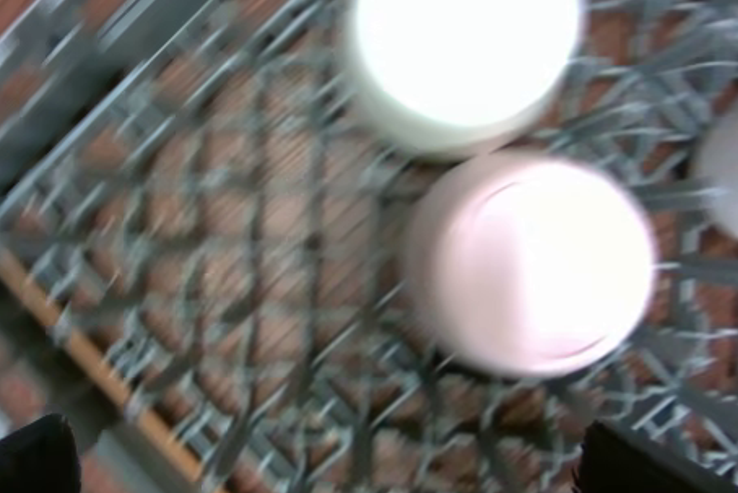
1. How far to go forward till I'm level with the dish rack located at (220, 270)? Roughly is fine.
The along-axis distance from the fingertips to the dish rack located at (220, 270) works out to 229 mm.
2. hand lined up w/ the dish rack located at (220, 270) to within 50 mm?
No
